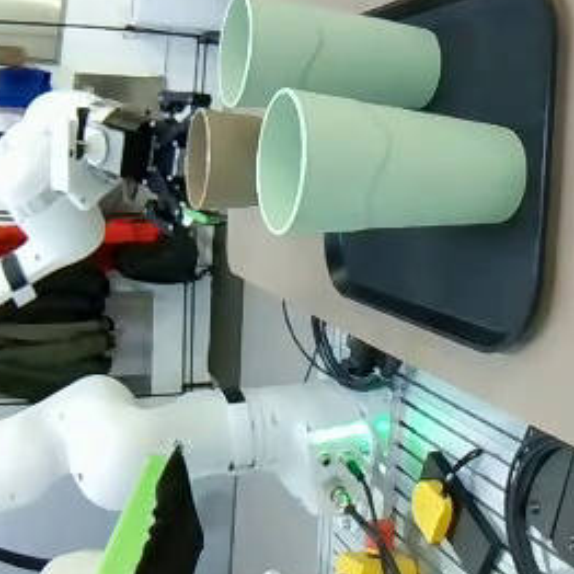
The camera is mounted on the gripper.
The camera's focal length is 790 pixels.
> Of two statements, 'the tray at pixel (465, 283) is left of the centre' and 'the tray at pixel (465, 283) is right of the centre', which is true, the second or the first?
The second
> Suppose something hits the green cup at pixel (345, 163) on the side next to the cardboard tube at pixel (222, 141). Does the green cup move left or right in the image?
Right
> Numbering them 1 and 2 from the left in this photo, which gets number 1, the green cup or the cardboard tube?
The cardboard tube
